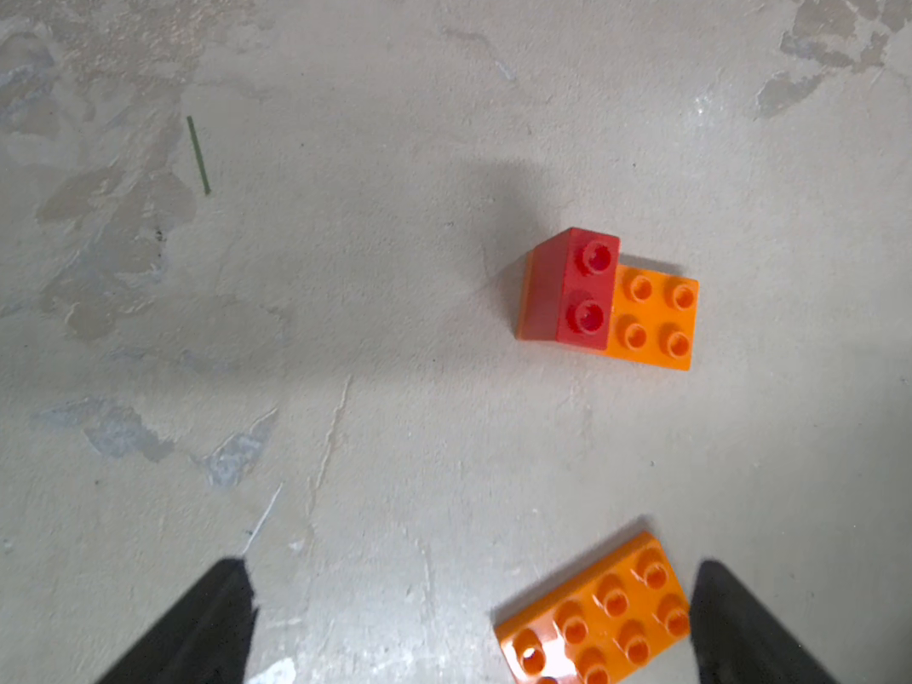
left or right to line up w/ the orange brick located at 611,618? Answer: right
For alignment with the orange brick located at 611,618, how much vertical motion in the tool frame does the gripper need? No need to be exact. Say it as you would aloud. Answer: nine centimetres down
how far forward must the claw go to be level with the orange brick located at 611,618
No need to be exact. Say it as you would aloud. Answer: six centimetres
